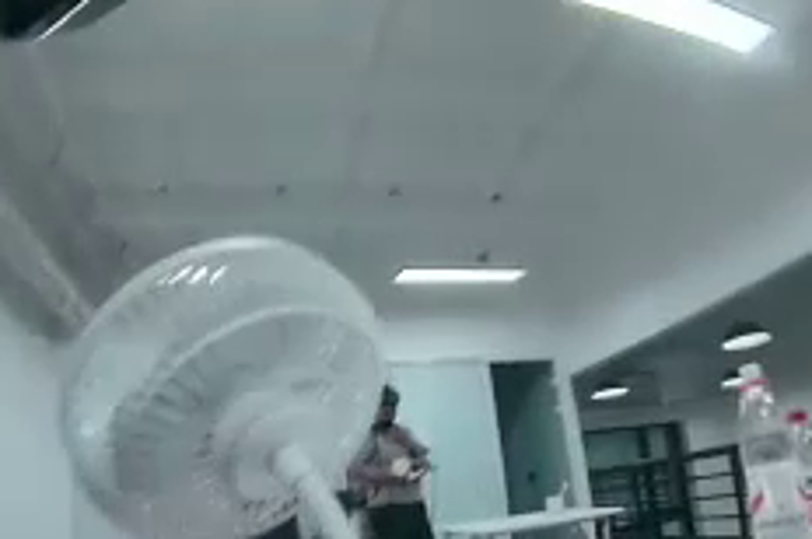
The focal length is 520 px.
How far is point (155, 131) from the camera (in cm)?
360.0
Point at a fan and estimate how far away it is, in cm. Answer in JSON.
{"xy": [222, 376], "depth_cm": 19.5}
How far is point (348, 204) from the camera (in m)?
4.782
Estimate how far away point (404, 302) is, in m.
5.480
